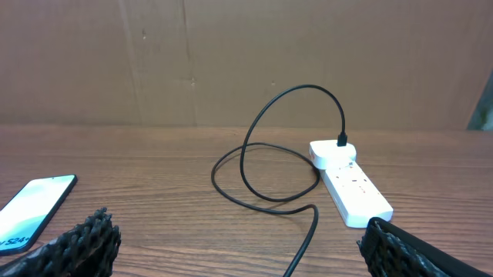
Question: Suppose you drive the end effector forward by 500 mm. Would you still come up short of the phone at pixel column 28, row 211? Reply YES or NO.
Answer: NO

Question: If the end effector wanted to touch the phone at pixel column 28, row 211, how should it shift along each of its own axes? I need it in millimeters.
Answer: 311 mm left, 174 mm down, 205 mm forward

